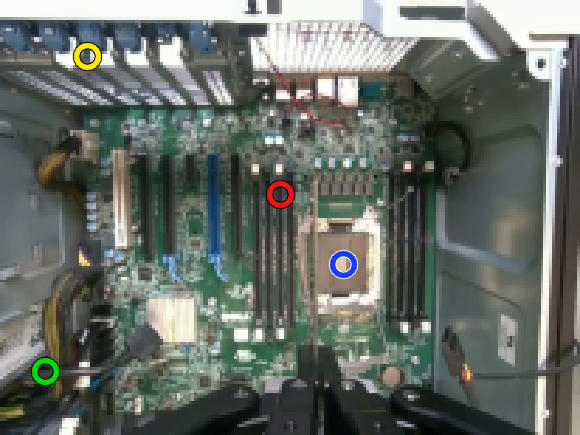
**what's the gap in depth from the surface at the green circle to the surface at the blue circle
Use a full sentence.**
Measured from the camera, the surface at the blue circle sits behind the surface at the green circle by 9 cm.

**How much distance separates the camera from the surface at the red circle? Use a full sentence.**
Measured from the camera, the surface at the red circle is 33 cm away.

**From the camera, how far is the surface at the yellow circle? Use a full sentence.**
Seen from the camera, the surface at the yellow circle lies at a depth of 21 cm.

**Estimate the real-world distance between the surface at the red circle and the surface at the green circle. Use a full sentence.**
The real-world distance between the surface at the red circle and the surface at the green circle is approximately 23 cm.

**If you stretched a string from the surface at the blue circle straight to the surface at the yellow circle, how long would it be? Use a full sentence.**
Taking depth into account, the surface at the blue circle and the surface at the yellow circle are 26 cm apart.

